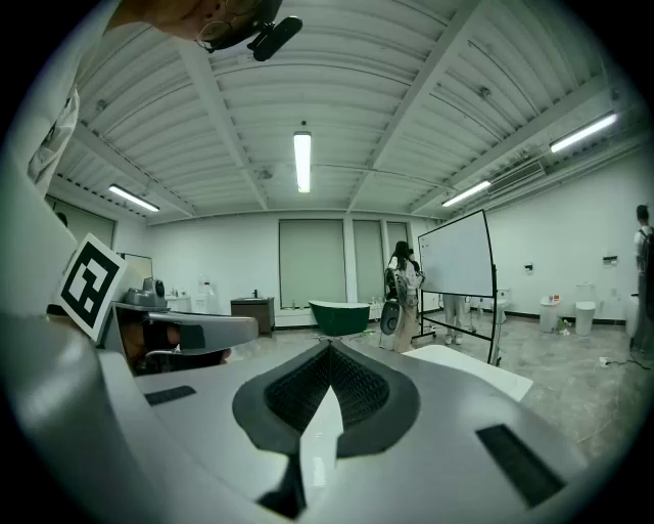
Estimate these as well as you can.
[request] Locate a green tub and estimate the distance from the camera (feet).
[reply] x=338, y=315, 11 ft
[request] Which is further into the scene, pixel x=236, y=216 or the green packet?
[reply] I can't answer that: there isn't a green packet in the photo.
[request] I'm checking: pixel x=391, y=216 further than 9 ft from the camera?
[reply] Yes.
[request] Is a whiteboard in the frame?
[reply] Yes.
